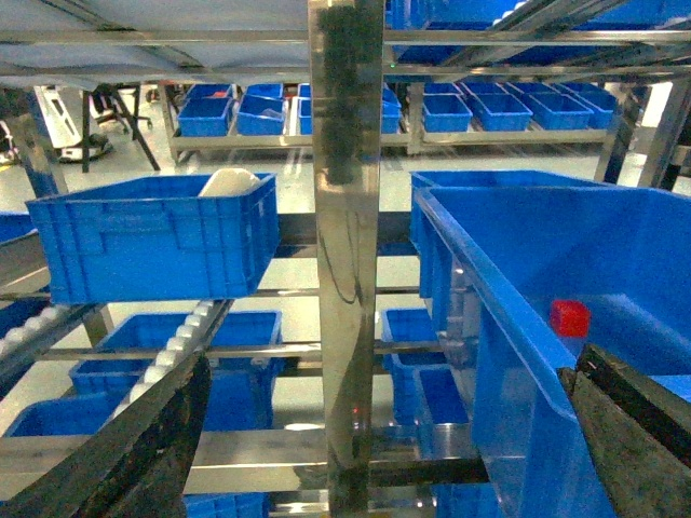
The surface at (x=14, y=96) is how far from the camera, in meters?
Around 0.84 meters.
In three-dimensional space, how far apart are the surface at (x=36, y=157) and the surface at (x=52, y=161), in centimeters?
Best guess: 3 centimeters.
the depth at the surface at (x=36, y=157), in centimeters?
Depth: 89 centimeters.
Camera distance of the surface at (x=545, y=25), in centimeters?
Estimated at 46 centimeters.
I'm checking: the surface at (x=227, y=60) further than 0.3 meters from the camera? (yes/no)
yes
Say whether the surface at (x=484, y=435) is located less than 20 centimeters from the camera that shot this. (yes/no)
no
